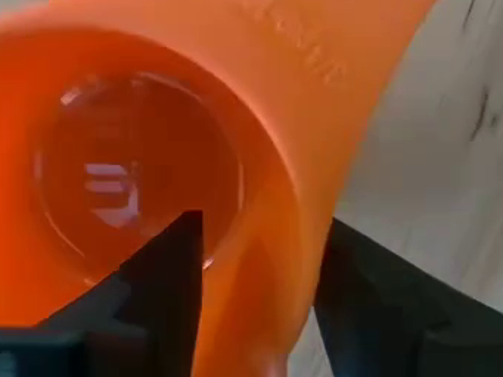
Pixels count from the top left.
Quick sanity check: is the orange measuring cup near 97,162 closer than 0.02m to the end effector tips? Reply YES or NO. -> NO.
